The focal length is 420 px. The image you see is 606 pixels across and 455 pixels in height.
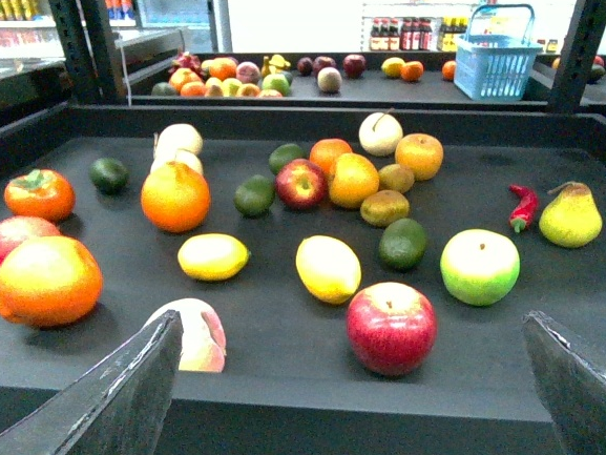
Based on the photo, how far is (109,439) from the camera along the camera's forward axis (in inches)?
2.82

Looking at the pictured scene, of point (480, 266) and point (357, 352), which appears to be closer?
point (357, 352)

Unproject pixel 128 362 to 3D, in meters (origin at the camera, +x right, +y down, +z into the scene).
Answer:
(-0.033, 0.025, 0.078)

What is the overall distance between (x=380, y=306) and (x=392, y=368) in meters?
0.05

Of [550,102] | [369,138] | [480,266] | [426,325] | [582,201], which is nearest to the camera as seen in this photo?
[426,325]

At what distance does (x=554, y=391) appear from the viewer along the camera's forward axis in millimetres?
86

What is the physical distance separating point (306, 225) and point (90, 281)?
0.31 m

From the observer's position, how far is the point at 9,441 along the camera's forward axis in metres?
0.06

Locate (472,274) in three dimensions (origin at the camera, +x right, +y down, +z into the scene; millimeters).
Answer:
(185, 52, 451)

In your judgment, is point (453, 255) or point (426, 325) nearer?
point (426, 325)

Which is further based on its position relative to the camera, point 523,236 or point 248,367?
point 523,236

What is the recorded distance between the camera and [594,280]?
1.678 feet

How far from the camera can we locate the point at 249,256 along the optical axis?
0.56 m

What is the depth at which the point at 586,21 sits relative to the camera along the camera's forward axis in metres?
1.19

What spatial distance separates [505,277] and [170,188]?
17.69 inches

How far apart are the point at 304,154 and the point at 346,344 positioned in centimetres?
45.5

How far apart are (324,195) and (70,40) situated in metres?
0.98

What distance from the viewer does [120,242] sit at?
609 millimetres

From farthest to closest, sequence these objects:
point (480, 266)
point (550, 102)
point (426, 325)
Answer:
point (550, 102), point (480, 266), point (426, 325)

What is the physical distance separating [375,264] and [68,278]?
13.93 inches

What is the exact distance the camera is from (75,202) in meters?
0.68

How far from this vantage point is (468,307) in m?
0.47

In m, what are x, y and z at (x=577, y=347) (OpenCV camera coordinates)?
(0.055, 0.024, 0.081)
